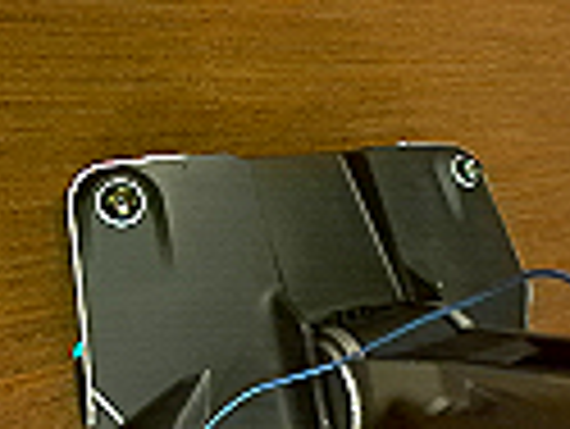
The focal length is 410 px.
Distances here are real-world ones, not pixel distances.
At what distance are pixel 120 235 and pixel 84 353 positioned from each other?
0.418 feet

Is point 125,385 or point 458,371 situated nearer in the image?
point 458,371

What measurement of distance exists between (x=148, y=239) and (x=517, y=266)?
574mm

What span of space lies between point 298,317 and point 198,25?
27.61 inches

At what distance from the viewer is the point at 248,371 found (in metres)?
0.452

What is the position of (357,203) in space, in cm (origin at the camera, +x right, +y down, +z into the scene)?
(11.1, -1.7, 64.2)

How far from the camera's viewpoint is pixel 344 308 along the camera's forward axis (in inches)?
21.90

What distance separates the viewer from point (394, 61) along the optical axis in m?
0.981

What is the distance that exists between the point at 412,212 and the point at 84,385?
48.2cm

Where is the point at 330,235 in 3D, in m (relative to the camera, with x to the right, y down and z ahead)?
(0.065, 0.030, 0.598)

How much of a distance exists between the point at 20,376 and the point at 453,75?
1.099 metres

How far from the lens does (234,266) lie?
19.31 inches

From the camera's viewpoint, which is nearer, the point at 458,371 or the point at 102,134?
the point at 458,371

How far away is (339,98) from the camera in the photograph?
893 millimetres

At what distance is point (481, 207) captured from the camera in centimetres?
69.2

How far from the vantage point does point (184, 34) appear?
2.816 feet

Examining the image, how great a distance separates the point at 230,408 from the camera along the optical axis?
432 millimetres

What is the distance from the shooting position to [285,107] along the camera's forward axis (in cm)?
81.6

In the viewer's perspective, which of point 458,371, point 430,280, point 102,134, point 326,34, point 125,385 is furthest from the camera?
point 326,34

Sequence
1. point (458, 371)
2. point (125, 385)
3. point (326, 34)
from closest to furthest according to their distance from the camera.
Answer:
1. point (458, 371)
2. point (125, 385)
3. point (326, 34)

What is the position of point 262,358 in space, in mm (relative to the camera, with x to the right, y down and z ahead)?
(-26, 161, 461)

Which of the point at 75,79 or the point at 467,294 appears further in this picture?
the point at 75,79

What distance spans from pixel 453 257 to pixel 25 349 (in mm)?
667
